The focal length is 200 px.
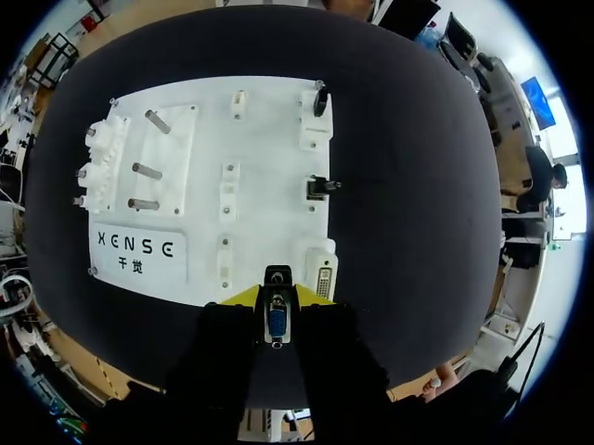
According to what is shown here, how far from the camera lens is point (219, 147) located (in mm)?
178

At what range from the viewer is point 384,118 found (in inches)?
8.09

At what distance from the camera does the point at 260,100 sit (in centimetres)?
18.2

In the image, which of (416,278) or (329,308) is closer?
(329,308)

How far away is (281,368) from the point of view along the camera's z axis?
0.189 m

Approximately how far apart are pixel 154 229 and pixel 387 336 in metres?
0.315

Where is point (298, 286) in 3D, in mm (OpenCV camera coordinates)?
(7, 38, 102)

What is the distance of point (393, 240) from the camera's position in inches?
8.04

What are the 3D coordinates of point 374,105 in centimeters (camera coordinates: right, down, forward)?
(11.3, -14.4, 20.4)

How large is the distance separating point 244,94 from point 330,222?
0.161 meters

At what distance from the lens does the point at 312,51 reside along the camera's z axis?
197 mm

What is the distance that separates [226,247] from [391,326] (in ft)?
0.754

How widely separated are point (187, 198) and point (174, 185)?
2.0 centimetres

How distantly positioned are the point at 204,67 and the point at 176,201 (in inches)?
7.13

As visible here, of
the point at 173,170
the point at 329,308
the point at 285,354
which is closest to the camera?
the point at 329,308

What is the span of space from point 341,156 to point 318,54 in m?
0.159

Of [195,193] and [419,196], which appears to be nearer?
[195,193]

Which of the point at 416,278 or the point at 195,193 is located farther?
the point at 416,278

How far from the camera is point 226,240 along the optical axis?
17.8cm

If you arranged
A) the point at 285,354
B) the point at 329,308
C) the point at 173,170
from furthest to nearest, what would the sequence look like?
the point at 285,354 > the point at 173,170 > the point at 329,308

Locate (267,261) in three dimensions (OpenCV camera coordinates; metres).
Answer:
(-0.017, 0.043, 0.182)

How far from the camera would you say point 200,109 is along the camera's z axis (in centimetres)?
17.6

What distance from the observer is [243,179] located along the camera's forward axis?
180 mm
